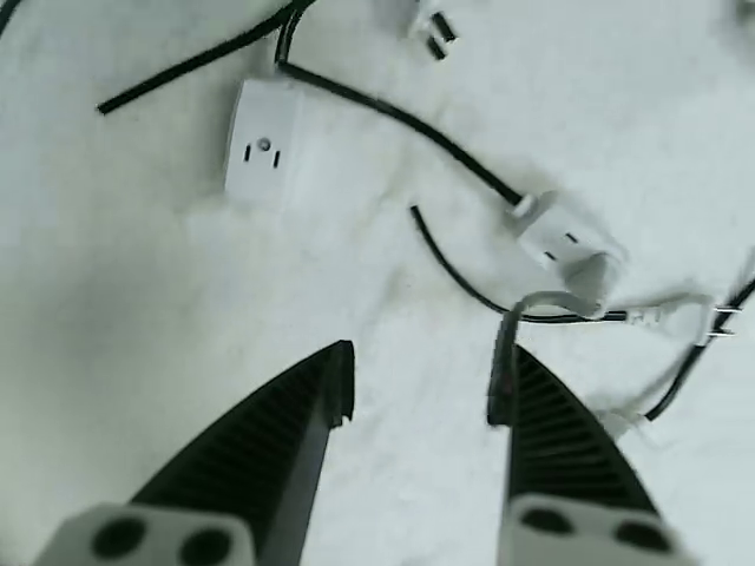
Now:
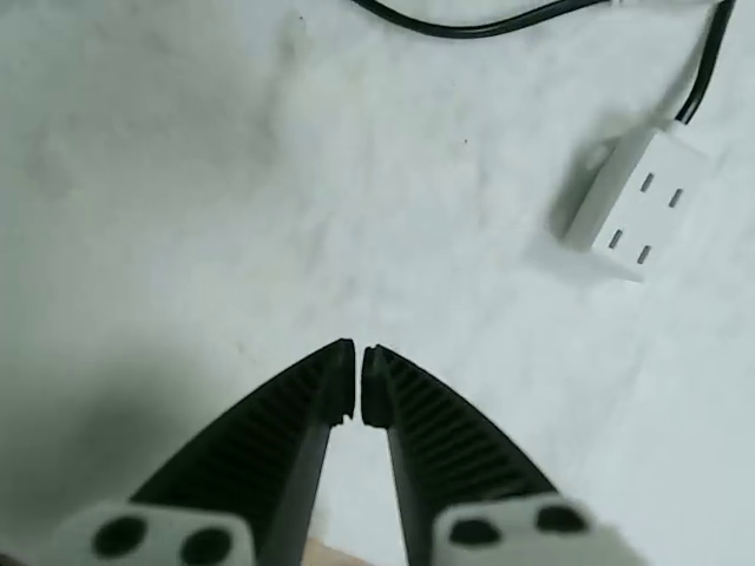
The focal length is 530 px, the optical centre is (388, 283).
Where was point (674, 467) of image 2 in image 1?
out of view
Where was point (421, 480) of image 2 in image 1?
on the gripper
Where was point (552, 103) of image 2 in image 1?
[567, 372]
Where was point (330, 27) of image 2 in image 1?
[426, 283]
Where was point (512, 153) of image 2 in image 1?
hidden
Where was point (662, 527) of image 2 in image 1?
out of view
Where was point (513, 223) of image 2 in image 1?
hidden
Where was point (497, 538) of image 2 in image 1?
on the gripper
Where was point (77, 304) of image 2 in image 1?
[181, 428]
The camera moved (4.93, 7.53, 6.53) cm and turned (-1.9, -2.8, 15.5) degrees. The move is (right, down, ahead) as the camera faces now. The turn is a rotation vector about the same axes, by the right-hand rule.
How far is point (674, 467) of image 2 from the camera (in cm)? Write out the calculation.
Match in image 1: out of view, so can't triangulate
Depth by eye ≈ 22.5 cm
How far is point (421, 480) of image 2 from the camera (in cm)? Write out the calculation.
Match in image 1: it moves with the camera, so can't triangulate
Depth by eye ≈ 8.9 cm
